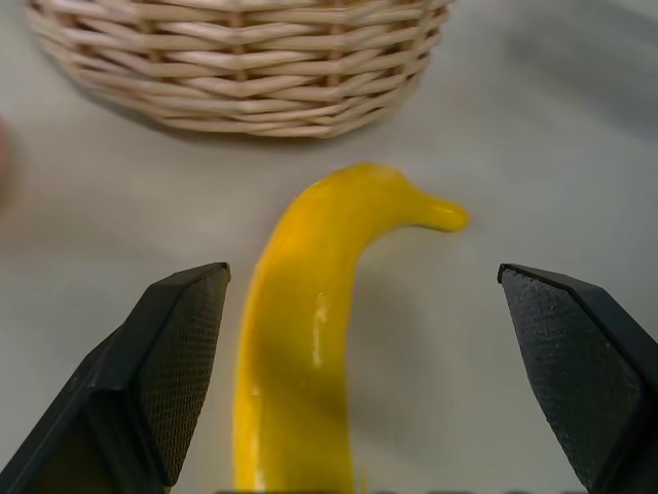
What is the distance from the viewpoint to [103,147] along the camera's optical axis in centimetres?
15.9

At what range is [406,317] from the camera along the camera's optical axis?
14.2 centimetres

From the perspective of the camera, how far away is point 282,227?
13.5 centimetres

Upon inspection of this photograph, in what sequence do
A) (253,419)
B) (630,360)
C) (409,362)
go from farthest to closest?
(409,362), (253,419), (630,360)

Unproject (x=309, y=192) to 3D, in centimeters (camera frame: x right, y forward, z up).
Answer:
(-0.6, 14.0, 1.9)

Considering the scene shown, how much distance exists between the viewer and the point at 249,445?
10.2cm

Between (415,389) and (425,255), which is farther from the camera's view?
(425,255)

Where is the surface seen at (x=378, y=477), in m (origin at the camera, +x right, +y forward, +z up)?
(0.014, 0.113, -0.064)

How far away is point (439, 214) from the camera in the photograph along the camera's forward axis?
167mm

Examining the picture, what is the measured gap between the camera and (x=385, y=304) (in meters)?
0.144

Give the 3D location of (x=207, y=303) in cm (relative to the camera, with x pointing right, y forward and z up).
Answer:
(-2.7, 8.9, -1.2)

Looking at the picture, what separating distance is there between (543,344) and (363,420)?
60mm

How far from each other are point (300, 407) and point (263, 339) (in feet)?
0.069

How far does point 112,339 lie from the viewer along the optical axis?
65 millimetres

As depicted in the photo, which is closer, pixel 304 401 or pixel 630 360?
pixel 630 360

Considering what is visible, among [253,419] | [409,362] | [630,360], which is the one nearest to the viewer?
[630,360]

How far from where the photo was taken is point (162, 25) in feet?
0.441

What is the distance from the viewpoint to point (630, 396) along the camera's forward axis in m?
0.060

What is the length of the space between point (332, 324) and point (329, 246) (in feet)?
0.082

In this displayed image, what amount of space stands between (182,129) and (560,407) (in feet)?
0.541

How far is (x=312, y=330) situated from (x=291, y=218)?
0.129 feet

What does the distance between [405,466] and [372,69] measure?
147mm

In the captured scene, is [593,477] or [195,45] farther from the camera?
[195,45]
